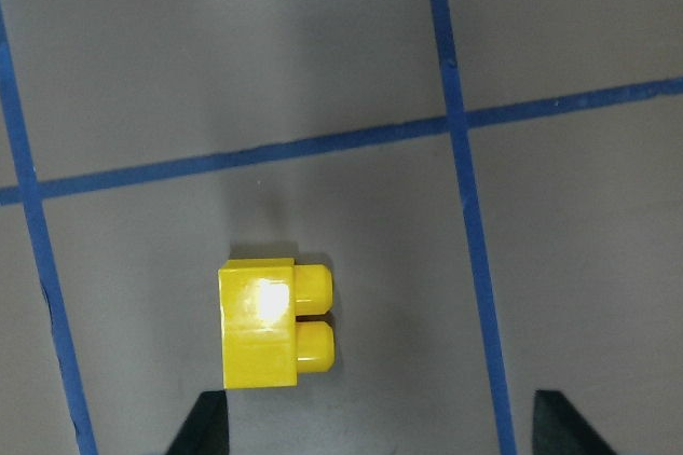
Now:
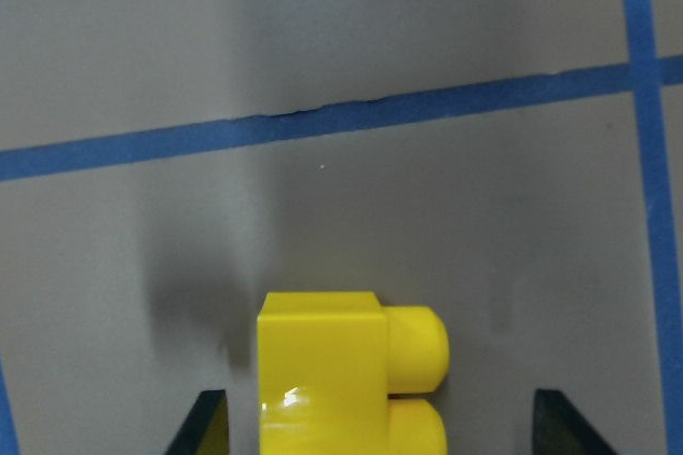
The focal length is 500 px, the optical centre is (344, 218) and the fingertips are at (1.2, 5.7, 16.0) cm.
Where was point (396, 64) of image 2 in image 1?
[302, 119]
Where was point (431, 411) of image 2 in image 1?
[325, 326]
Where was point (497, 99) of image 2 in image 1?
[366, 139]
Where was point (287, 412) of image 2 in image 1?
[236, 324]
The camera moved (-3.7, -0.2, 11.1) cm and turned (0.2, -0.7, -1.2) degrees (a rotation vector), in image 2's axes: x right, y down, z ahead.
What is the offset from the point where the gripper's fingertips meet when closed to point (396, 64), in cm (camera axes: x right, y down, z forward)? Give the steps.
Match in image 1: (302, 119)
Lens distortion: small
Without the rotation = (302, 119) rotated by (-0.2, 0.7, 1.2) degrees = (310, 120)
Disparity in x = 310 - 396 = -86 px
Pixels from centre = 310 - 344 = -34 px
Depth = (focal length · move right - pixels from centre · move ahead) / disparity = (500 · (-3.7) - (-34) · 11.1) / (-86) = (-1850 - (-377.4)) / (-86) = -1472.6 / (-86) = 17.1 cm
Right of the camera = (x - centre x) · depth / focal length = (396 - 344) · 17.1 / 500 = 1.8 cm
Down from the camera = (y - centre y) · depth / focal length = (64 - 218) · 17.1 / 500 = -5.3 cm
From the fingertips = (right, down, depth) - fingertips = (1.8, -5.3, 17.1) - (1.2, 5.7, 16.0) = (0.6, -11.0, 1.1) cm
Would closing now pinch that exact spot? no
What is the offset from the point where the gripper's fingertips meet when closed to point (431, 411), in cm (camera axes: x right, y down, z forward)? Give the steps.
Match in image 1: (325, 326)
Lens distortion: small
Without the rotation = (325, 326) rotated by (-0.2, 0.7, 1.2) degrees = (329, 327)
Disparity in x = 329 - 431 = -102 px
Pixels from centre = 329 - 344 = -15 px
Depth = (focal length · move right - pixels from centre · move ahead) / disparity = (500 · (-3.7) - (-15) · 11.1) / (-102) = (-1850 - (-166.5)) / (-102) = -1683.5 / (-102) = 16.5 cm
Right of the camera = (x - centre x) · depth / focal length = (431 - 344) · 16.5 / 500 = 2.9 cm
Down from the camera = (y - centre y) · depth / focal length = (411 - 218) · 16.5 / 500 = 6.4 cm
From the fingertips = (right, down, depth) - fingertips = (2.9, 6.4, 16.5) - (1.2, 5.7, 16.0) = (1.7, 0.7, 0.5) cm
Would closing now pinch that exact spot? yes
